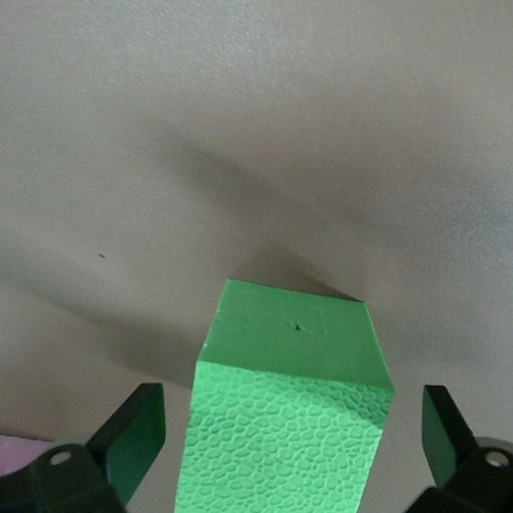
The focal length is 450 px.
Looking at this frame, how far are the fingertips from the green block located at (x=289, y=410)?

approx. 3.1cm

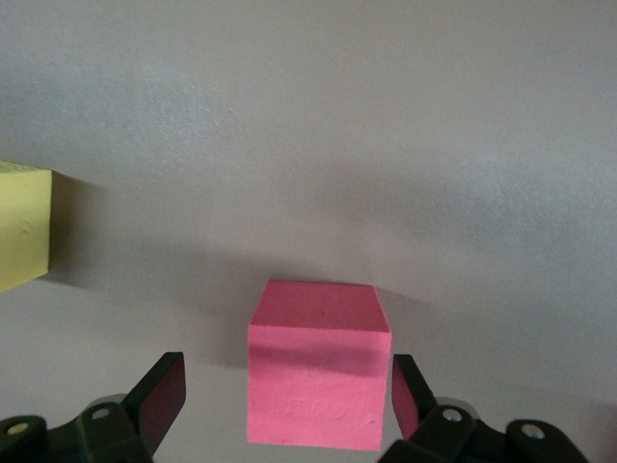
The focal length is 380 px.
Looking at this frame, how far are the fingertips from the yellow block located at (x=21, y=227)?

approx. 16.0cm

